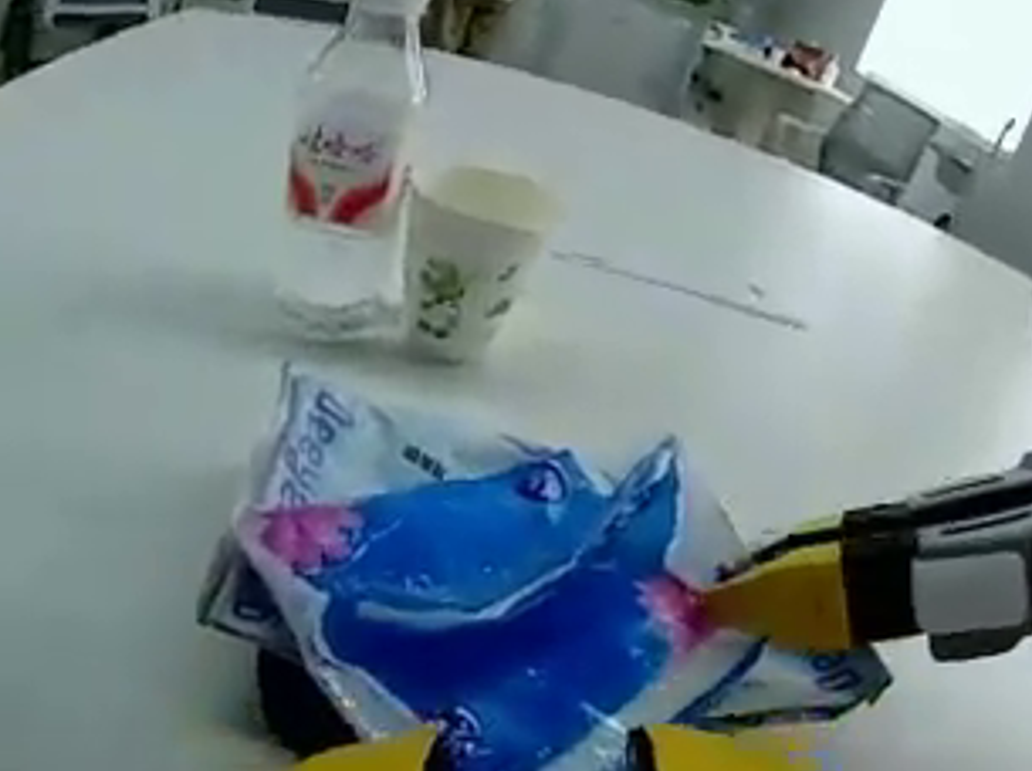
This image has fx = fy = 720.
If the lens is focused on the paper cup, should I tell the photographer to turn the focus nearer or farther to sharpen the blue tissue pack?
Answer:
nearer
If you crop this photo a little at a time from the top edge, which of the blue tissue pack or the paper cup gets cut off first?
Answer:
the paper cup
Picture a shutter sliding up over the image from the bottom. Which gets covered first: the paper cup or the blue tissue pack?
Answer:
the blue tissue pack
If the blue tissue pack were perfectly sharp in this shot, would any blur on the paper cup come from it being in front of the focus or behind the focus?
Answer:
behind the focus
